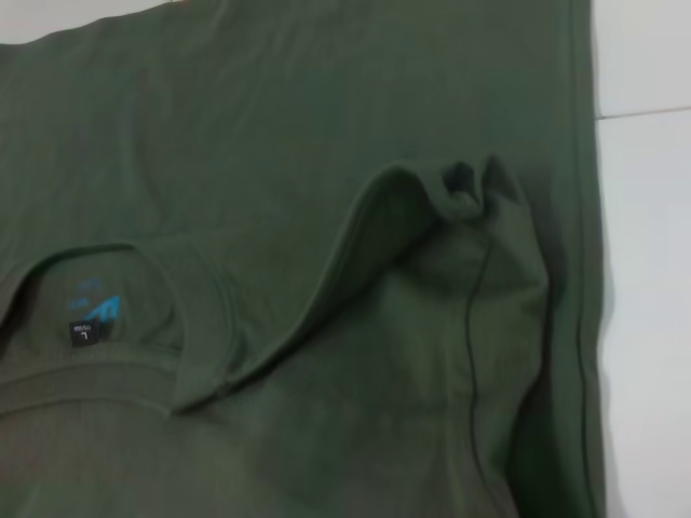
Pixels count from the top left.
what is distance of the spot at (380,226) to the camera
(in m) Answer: 0.284 meters.
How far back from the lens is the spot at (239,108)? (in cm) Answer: 42.1 centimeters.
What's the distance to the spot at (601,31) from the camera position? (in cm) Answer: 34.2 centimeters.
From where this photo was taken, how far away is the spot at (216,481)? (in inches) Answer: 10.8 inches.
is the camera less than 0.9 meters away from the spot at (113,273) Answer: Yep.
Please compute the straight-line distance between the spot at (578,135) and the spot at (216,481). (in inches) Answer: 8.8 inches.
